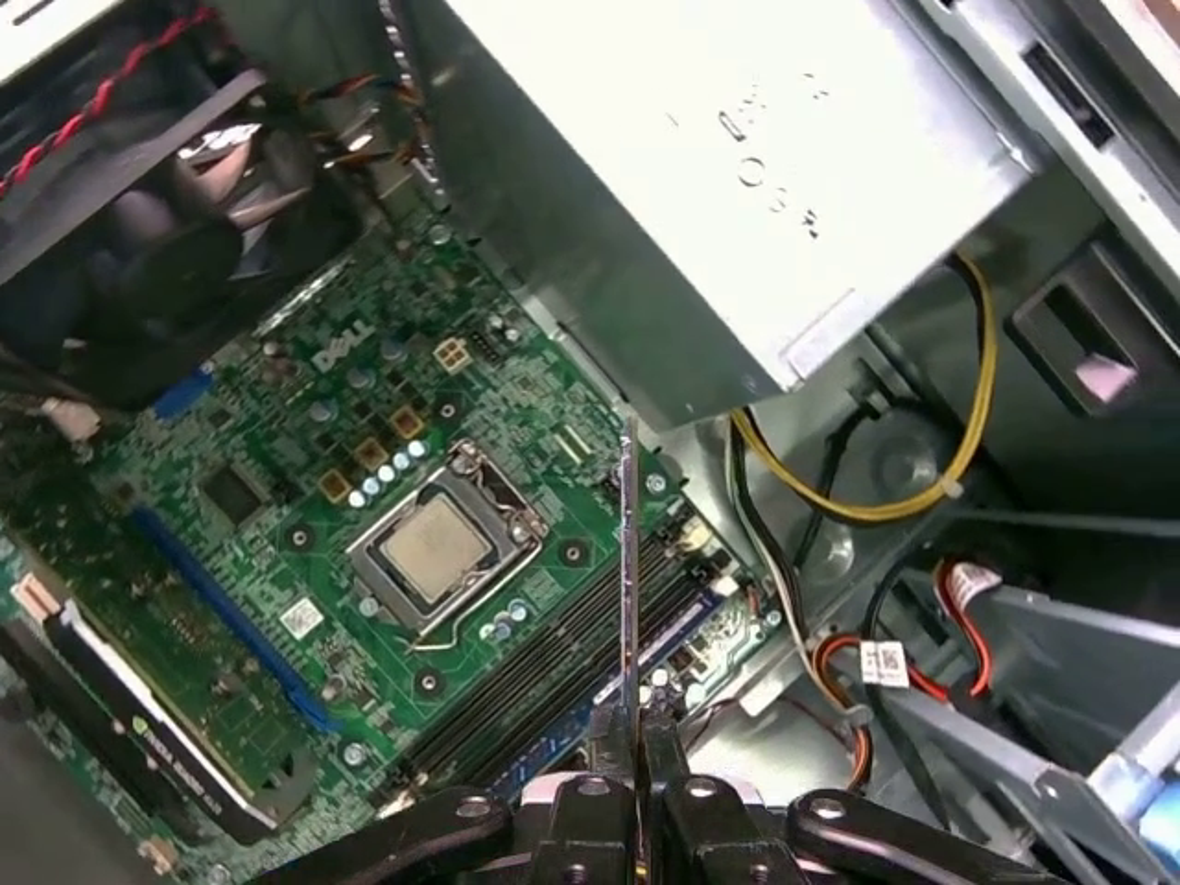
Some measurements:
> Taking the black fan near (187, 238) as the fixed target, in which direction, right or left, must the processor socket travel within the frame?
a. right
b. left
b
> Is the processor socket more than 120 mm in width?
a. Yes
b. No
b
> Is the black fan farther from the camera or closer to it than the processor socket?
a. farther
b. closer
b
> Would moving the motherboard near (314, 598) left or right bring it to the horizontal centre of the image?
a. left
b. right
b
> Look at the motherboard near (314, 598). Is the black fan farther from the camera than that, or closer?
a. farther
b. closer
b
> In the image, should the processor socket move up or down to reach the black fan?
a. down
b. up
b
